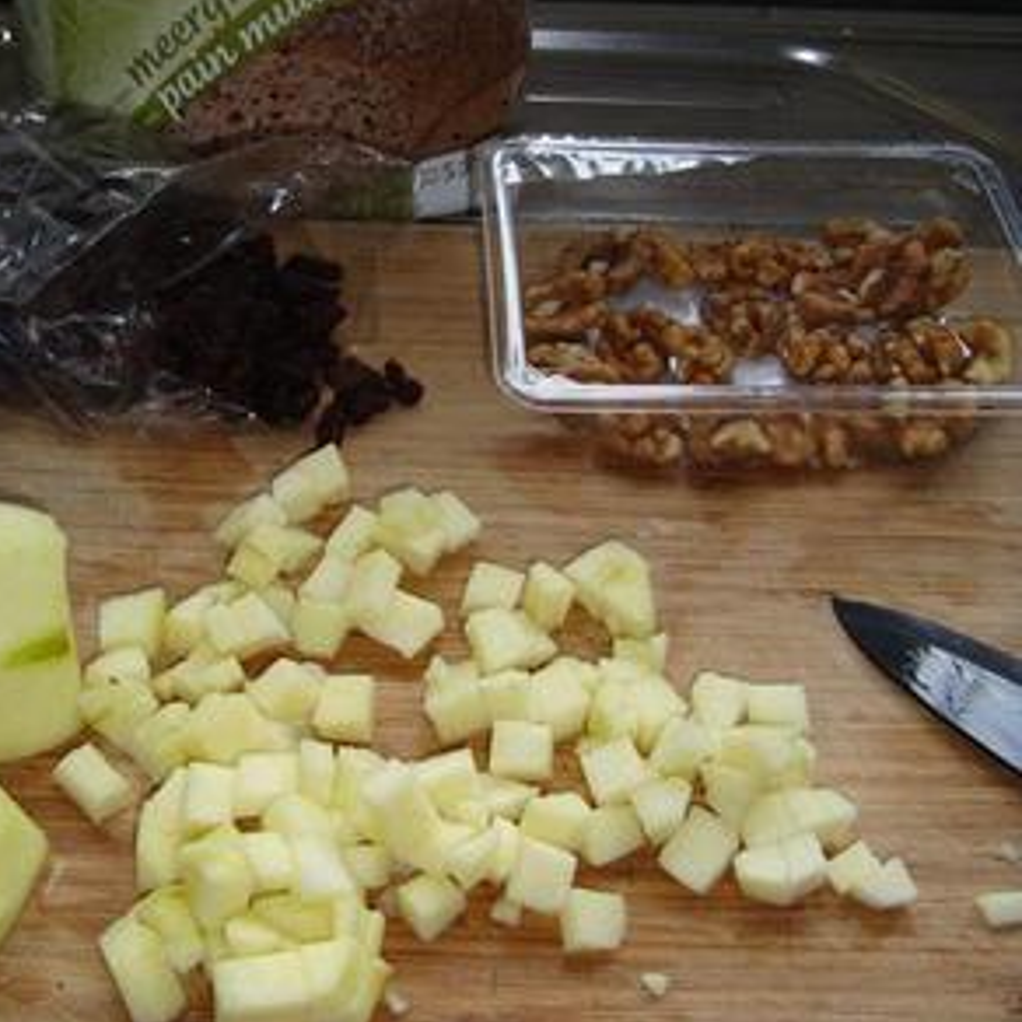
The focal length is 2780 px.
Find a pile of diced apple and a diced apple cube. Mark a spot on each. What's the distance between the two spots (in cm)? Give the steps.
Pile of diced apple: pixel (435, 824), depth ≈ 75.8 cm
Diced apple cube: pixel (141, 974), depth ≈ 73.6 cm
Offset in the image plane ≈ 8.6 cm
Depth offset = 75.8 - 73.6 = 2.2 cm
Straight-line distance = √(offset in the image plane² + depth offset²) = √(8.6² + 2.2²) = 8.9 cm
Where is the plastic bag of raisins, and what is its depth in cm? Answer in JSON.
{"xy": [138, 274], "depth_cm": 90.0}
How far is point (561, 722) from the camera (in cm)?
80.1
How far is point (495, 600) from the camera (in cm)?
83.5
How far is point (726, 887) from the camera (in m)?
0.77
